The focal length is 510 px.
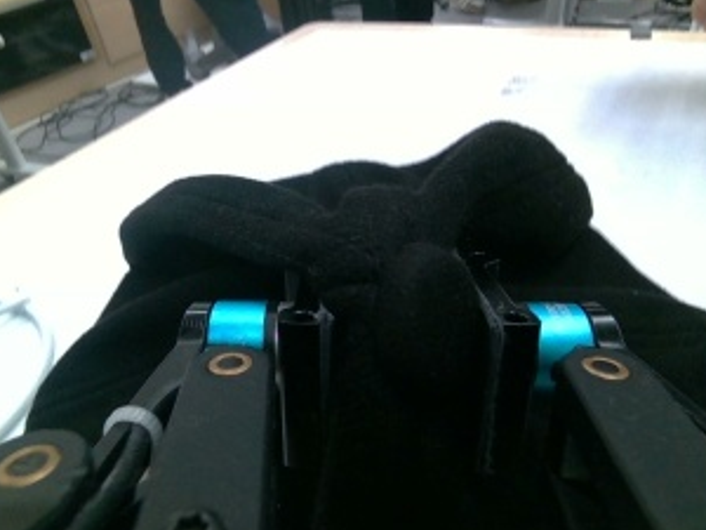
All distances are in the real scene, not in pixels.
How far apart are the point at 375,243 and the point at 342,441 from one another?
0.036m

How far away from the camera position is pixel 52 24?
2.442 m

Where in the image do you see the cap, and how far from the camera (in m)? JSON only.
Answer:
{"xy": [368, 222], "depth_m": 0.104}

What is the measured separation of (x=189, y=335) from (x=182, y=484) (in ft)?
0.124

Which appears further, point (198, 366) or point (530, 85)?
point (530, 85)

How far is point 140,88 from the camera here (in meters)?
2.623

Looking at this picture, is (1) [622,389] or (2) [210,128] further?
(2) [210,128]

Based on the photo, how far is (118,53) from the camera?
271.9 cm

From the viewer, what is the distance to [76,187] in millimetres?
399

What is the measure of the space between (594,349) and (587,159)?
31.7cm

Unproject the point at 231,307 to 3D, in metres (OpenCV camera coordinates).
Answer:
(-0.022, 0.008, 0.090)

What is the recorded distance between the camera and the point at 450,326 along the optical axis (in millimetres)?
85

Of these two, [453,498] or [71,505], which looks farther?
[453,498]

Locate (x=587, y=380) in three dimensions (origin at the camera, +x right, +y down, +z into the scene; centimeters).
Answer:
(3.2, 1.6, 7.1)

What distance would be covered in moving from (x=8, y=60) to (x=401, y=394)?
292.7 cm

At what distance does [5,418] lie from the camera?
0.223m

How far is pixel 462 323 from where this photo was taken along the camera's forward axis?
8.6 centimetres

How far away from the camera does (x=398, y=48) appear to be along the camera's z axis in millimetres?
587
